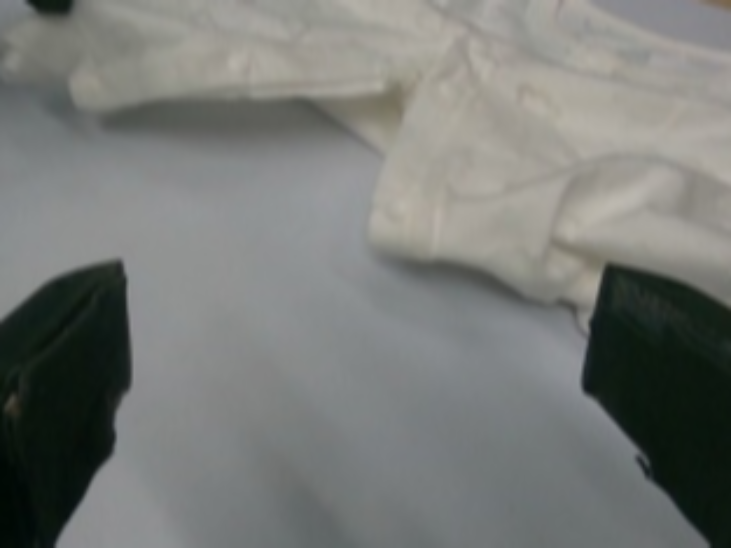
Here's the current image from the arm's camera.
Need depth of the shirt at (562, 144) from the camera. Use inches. Approximately 9.5 inches.
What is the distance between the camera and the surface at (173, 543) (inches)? Approximately 6.3 inches.
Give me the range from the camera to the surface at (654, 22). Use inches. Approximately 13.2 inches.
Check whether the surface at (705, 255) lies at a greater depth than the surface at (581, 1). No.
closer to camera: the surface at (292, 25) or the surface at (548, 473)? The surface at (548, 473).
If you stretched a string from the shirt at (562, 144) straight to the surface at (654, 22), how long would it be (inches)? Approximately 5.9 inches.
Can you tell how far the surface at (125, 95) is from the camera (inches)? Approximately 10.0 inches.
